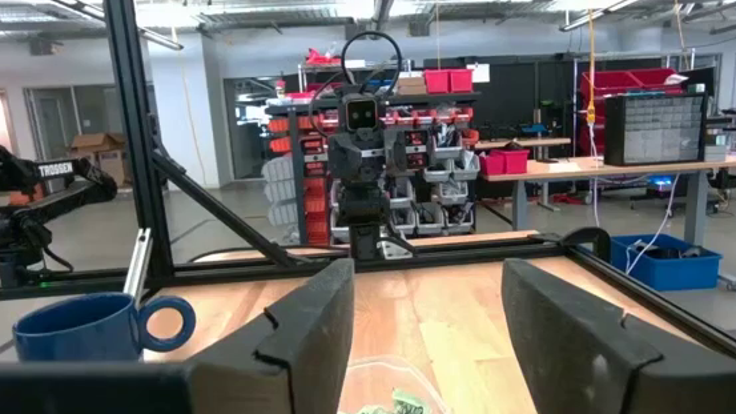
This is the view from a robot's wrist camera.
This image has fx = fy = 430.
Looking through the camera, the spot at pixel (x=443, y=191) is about 221.1cm away.
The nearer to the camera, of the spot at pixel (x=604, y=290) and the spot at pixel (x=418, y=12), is the spot at pixel (x=604, y=290).
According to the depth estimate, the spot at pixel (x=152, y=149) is 70.6cm from the camera.
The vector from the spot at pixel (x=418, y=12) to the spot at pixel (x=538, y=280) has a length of 560.5cm.
